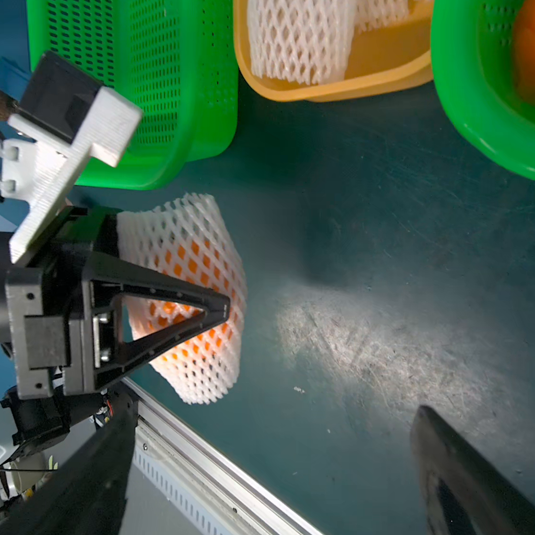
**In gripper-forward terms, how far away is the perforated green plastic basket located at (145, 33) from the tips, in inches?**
That'd be 15.6 inches.

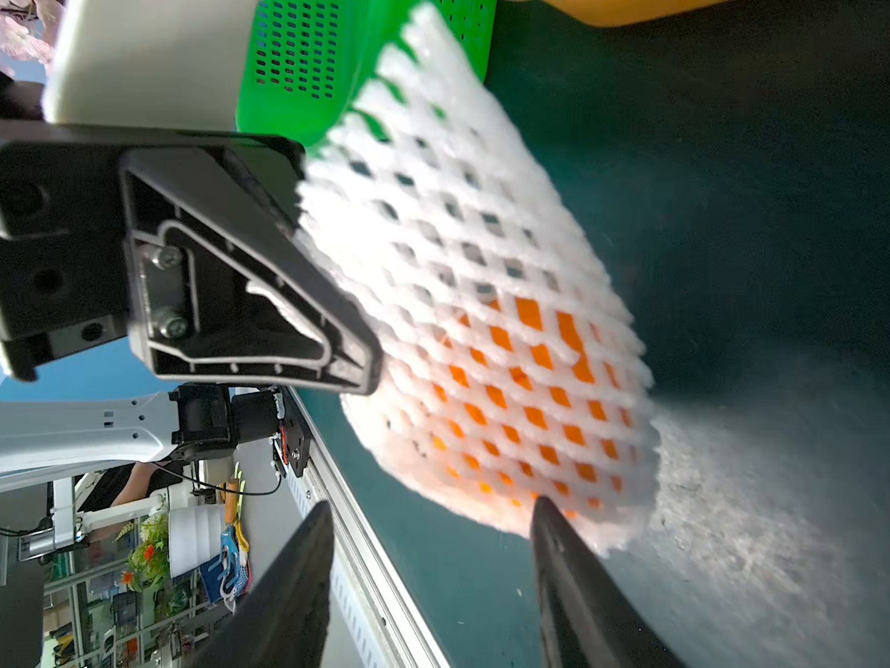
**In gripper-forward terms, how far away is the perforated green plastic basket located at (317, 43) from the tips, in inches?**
That'd be 14.6 inches.

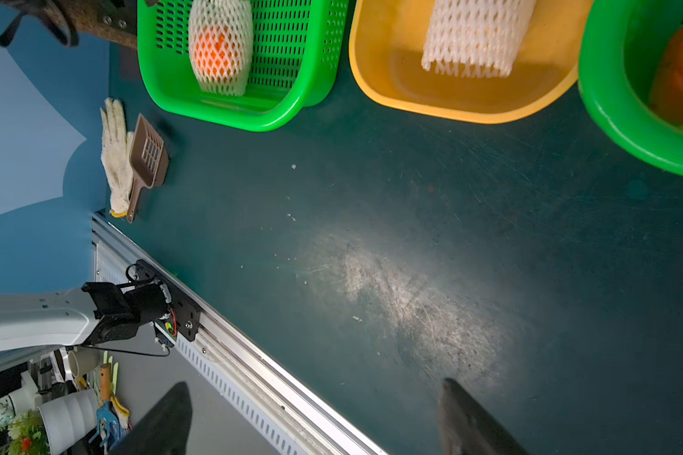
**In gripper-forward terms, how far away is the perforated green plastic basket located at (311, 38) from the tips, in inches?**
That'd be 8.6 inches.

